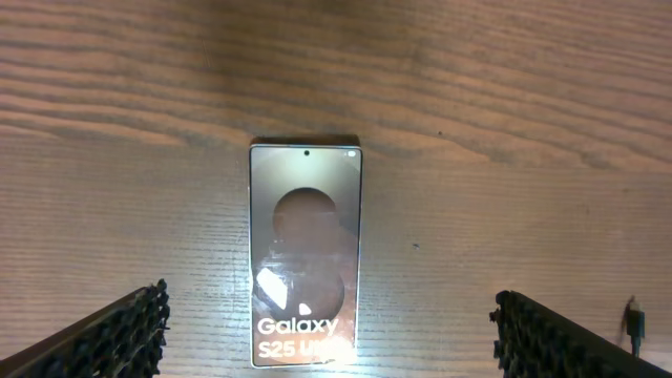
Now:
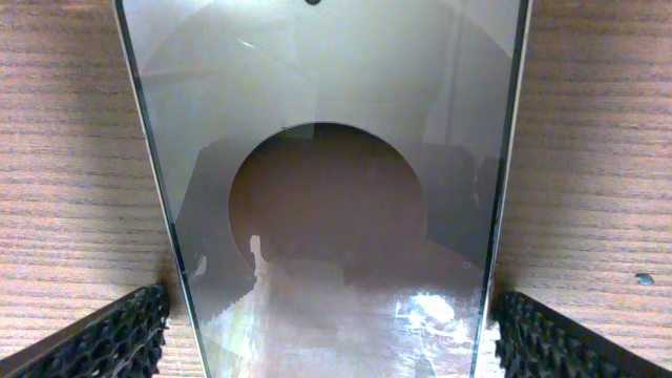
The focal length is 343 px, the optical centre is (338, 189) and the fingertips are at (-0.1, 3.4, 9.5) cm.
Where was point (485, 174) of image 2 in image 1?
[356, 207]
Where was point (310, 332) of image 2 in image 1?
[297, 265]
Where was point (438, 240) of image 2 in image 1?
[343, 226]
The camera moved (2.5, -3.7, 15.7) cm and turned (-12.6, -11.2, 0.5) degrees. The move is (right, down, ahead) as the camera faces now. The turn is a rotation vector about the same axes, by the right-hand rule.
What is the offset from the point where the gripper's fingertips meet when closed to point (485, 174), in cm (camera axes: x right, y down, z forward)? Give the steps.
Same point in image 1: (356, 207)
Lens distortion: small
Without the rotation = (356, 207) rotated by (12.6, 11.2, -0.5) degrees = (426, 130)
Disparity in x = 426 - 485 = -59 px
Pixels from centre = 426 - 338 = 88 px
Depth = (focal length * move right - pixels from centre * move ahead) / disparity = (343 * 2.5 - 88 * 15.7) / (-59) = (857.5 - 1381.6) / (-59) = -524.1 / (-59) = 8.9 cm
Right of the camera = (x - centre x) * depth / focal length = (485 - 338) * 8.9 / 343 = 3.8 cm
Down from the camera = (y - centre y) * depth / focal length = (174 - 189) * 8.9 / 343 = -0.4 cm
From the fingertips = (right, down, depth) - fingertips = (3.8, -0.4, 8.9) - (-0.1, 3.4, 9.5) = (3.9, -3.8, -0.6) cm
Would the fingertips close on that exact spot? no
